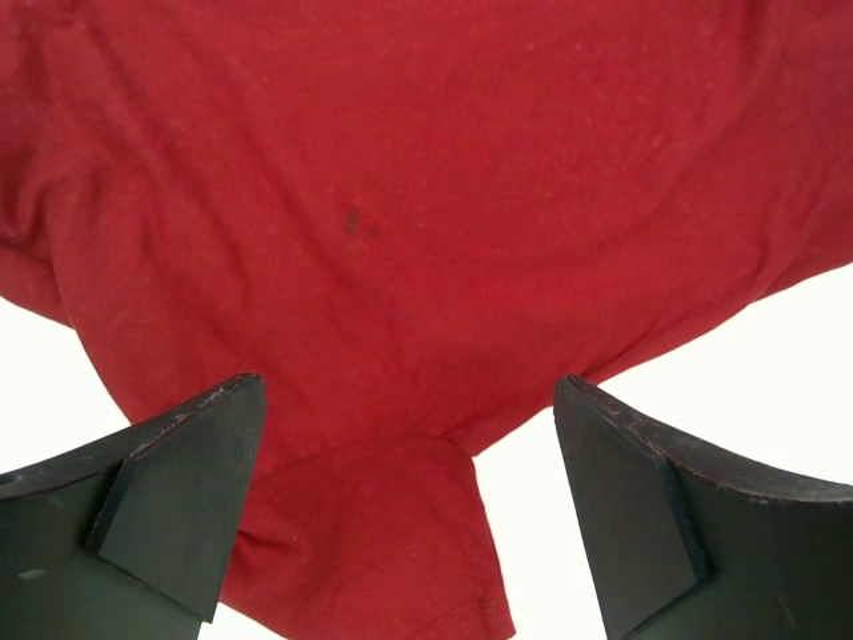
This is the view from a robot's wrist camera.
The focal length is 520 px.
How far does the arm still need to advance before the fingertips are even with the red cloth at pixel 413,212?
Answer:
Still 15.7 cm.
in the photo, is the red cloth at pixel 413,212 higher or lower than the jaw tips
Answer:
In the photo, the red cloth at pixel 413,212 appears higher than the jaw tips.
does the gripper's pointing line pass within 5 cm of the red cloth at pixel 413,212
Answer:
no
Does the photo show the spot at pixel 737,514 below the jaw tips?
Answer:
Yes.
